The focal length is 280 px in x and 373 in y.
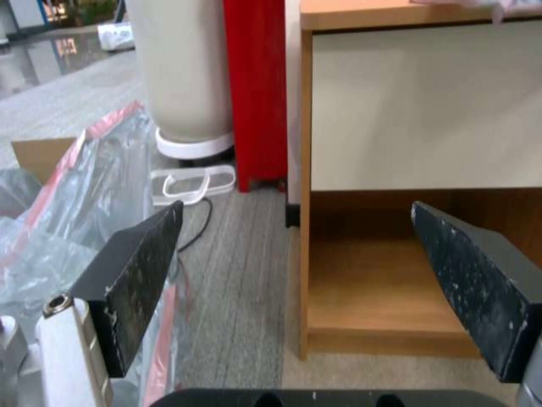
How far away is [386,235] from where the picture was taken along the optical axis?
63.7 cm

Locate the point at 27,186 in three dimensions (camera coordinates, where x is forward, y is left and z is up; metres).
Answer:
(0.713, 0.636, 0.034)

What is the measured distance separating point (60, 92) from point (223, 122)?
6.357 feet

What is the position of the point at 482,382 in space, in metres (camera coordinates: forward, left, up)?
(0.468, -0.362, -0.230)

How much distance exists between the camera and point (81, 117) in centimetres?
170.3

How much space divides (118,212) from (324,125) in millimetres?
394

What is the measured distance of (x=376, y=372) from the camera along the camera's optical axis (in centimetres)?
49.5

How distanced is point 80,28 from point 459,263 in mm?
6567

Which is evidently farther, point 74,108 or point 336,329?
point 74,108

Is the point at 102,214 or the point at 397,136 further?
the point at 102,214

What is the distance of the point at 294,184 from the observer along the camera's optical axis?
2.433 ft

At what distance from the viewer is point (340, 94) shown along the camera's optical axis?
0.314 meters

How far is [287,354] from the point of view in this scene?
0.533m

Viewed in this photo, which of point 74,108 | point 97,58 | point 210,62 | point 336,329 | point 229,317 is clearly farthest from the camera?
point 97,58

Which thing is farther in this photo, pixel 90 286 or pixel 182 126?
pixel 182 126

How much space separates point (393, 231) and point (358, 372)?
0.882 feet

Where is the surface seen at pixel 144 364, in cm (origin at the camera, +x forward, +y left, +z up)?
(35.5, 16.3, -15.6)

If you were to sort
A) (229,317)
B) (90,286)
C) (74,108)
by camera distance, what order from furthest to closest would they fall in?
(74,108)
(229,317)
(90,286)

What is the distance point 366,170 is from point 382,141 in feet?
0.113

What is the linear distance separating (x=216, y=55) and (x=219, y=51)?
0.052 feet

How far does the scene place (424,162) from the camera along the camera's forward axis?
0.342 m

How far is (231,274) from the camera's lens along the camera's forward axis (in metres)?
0.690

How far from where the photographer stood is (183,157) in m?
1.026
